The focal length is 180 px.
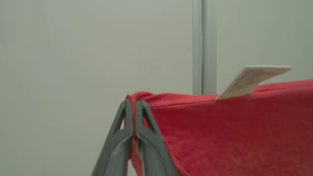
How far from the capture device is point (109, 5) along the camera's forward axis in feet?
1.50

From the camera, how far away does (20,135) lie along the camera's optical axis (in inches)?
15.80

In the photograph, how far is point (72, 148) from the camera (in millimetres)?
443

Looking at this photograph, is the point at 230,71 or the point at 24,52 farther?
the point at 230,71

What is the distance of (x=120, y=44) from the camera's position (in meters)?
0.47

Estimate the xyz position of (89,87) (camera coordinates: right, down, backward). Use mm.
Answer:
(-171, -1, -451)

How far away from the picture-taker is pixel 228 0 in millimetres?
569

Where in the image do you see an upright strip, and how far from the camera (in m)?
[204,20], 0.546 m

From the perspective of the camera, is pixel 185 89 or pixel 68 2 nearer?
pixel 68 2

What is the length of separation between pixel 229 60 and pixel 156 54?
0.23m

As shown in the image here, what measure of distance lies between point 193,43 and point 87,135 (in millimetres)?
387

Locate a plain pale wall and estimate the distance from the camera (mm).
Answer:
(10, 43), 387 mm

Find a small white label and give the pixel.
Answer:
(251,80)

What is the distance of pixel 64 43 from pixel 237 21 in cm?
50.6

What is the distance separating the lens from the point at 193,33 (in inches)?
21.10

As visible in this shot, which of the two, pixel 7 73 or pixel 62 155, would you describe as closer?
pixel 7 73

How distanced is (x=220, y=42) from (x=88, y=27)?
384 millimetres

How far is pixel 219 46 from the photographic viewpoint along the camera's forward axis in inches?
22.30

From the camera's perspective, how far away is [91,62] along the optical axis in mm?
449

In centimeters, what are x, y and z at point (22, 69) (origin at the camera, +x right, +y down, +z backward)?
(-31.6, -4.5, -39.7)

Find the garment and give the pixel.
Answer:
(271, 144)
